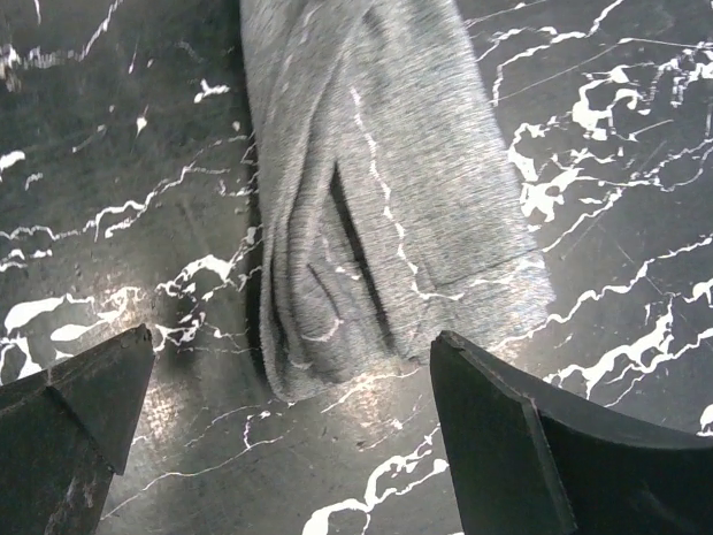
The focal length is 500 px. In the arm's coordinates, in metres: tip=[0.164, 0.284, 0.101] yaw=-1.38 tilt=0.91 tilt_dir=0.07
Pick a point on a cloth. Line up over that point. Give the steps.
Cloth: pixel (403, 261)
Going straight down, the gripper lands at: (271, 327)
Offset right in the image ≈ 0.061 m
Offset up in the image ≈ 0.028 m
Image right, in the arm's axes = (cos(yaw), sin(yaw)) = (cos(-1.38), sin(-1.38)) = (0.190, -0.982)
Image up, in the arm's axes = (-sin(yaw), cos(yaw)) = (0.982, 0.190)
Move = offset right * image right + offset up * image up = 0.061 * (0.190, -0.982) + 0.028 * (0.982, 0.190) = (0.039, -0.055) m
Target = tip + move = (0.164, 0.284) + (0.039, -0.055) = (0.203, 0.229) m
Length of the move = sqrt(0.039^2 + (-0.055)^2) = 0.067 m
Already lined up (within 0.02 m)? 0.067 >= 0.02, so no
